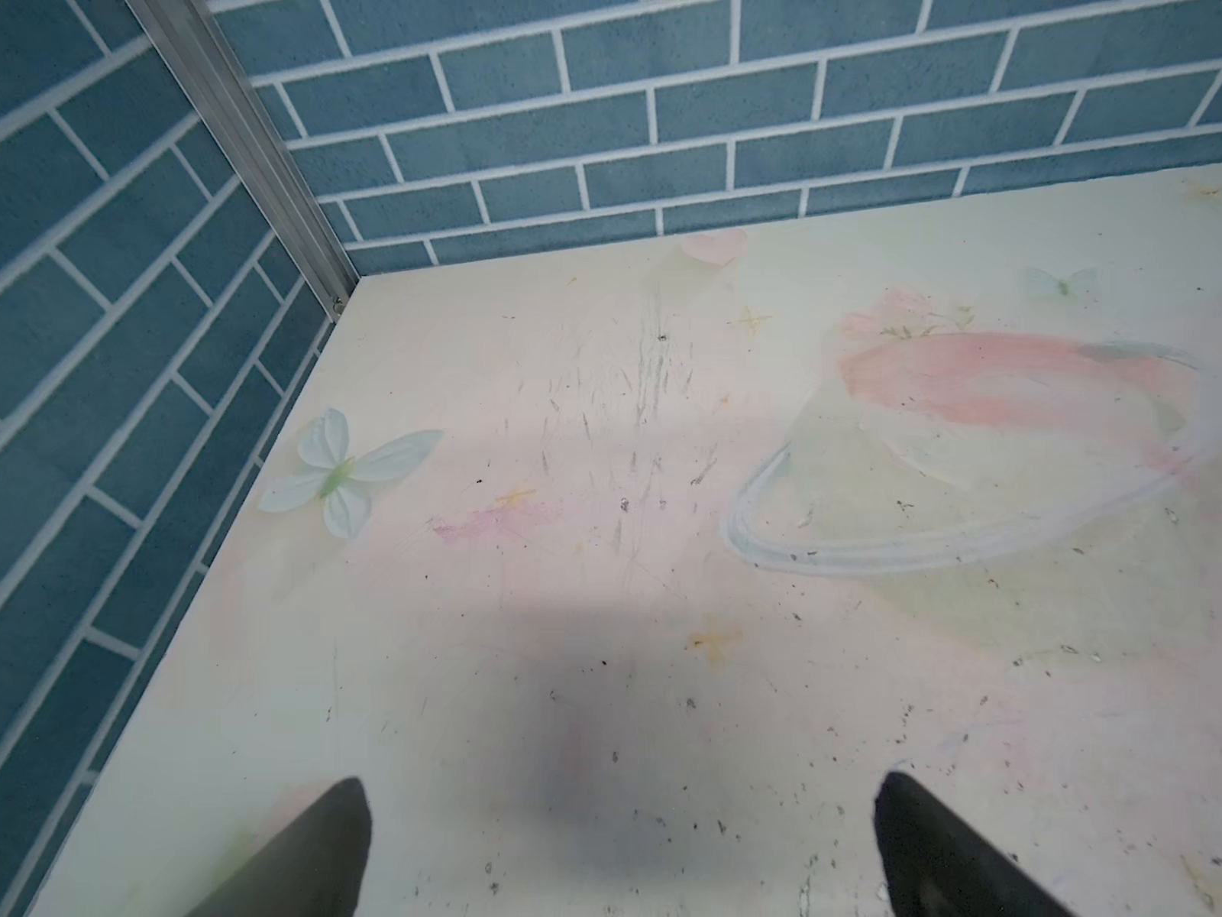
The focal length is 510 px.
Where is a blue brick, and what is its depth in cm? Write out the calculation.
Pixel: (752, 100)
Edge pixels: (656, 115), (813, 91)
Size in pixels = √((813 - 656)² + (115 - 91)²) = 159 px
Actual size ≈ 11.9 cm
Depth = focal length · actual size / size in pixels = 510 · 11.9 / 159 = 38.2 cm
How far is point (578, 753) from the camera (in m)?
0.217
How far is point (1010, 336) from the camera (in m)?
0.313
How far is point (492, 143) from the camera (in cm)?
42.6
